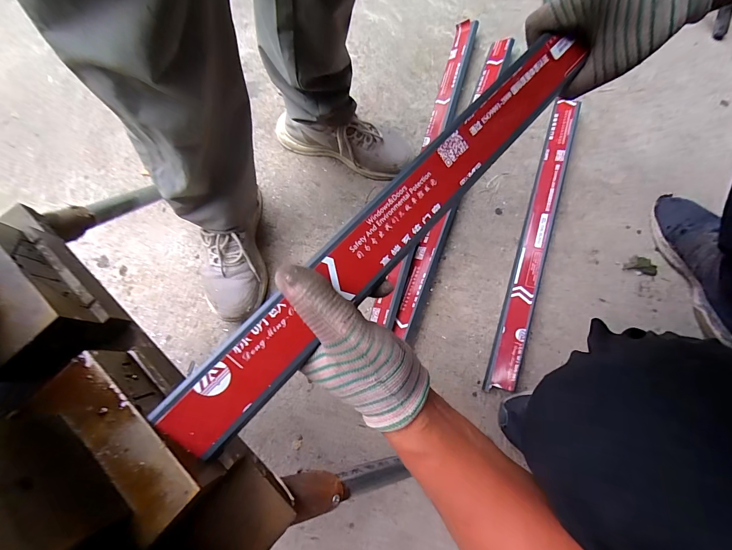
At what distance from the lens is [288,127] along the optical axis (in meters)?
0.615

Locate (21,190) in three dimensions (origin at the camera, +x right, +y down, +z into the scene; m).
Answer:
(-0.673, -0.166, 0.640)

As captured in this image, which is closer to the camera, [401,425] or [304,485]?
[401,425]

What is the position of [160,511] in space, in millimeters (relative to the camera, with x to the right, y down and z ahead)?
(-110, 126, 175)

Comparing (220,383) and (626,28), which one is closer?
(220,383)

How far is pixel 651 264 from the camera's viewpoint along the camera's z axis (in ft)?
1.941

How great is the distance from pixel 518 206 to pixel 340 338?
55.5cm

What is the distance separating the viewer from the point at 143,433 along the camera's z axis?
18.7 cm

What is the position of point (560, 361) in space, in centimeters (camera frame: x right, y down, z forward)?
(32.8, 14.5, 55.3)

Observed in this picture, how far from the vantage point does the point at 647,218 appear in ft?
2.023

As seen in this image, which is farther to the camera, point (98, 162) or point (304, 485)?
point (98, 162)

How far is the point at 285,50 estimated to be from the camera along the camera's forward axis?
0.429 meters

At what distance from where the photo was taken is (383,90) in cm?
69.7

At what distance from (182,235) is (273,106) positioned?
1.065 ft

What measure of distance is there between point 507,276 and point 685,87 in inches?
23.43

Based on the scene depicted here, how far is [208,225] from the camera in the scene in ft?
1.637

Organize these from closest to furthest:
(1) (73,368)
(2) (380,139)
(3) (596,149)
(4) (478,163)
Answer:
(1) (73,368) → (4) (478,163) → (2) (380,139) → (3) (596,149)

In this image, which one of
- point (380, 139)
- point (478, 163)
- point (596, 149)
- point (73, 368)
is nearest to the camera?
point (73, 368)

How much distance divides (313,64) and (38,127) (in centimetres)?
62.7

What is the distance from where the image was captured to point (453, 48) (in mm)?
721

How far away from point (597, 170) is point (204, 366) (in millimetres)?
760

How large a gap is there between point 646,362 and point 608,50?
0.848 feet

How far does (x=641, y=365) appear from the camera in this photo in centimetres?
25.6
